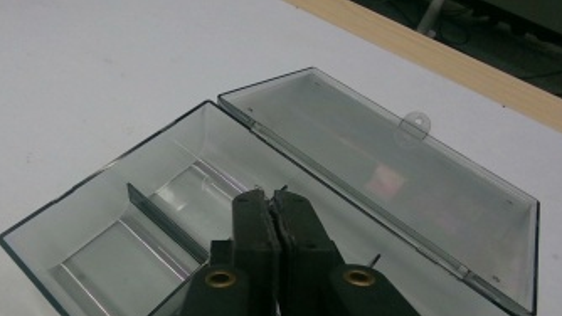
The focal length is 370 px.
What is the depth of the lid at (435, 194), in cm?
22.6
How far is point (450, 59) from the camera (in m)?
0.356
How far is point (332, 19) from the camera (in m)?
0.375
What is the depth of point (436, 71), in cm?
33.8
